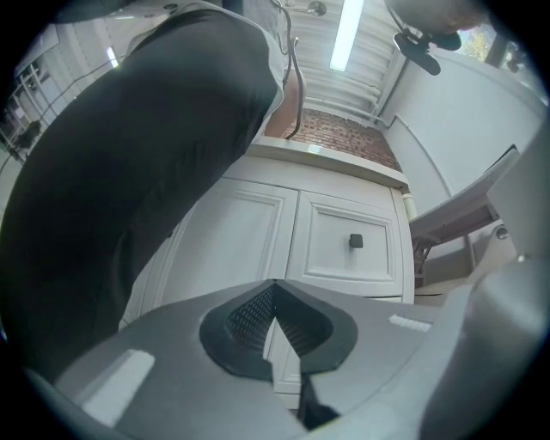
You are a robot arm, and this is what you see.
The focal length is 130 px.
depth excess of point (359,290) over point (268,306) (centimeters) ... 12
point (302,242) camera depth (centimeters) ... 26
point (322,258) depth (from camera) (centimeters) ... 25
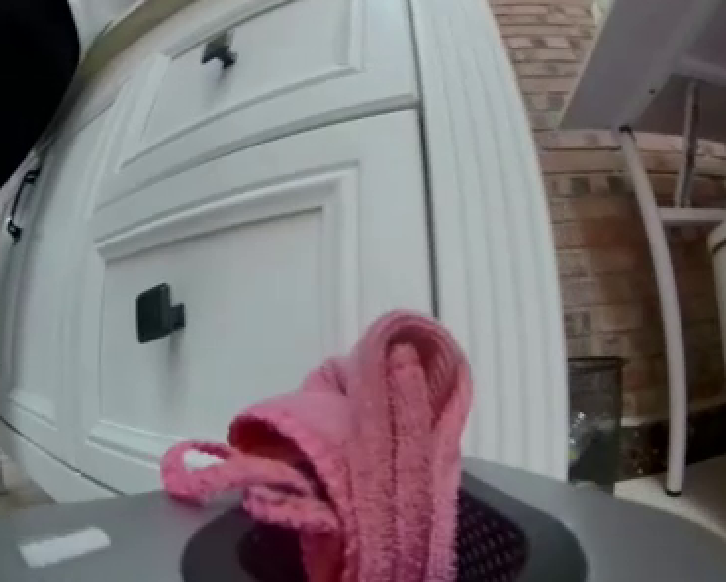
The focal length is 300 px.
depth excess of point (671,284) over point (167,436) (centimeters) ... 18
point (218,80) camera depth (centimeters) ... 21
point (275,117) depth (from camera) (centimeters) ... 17
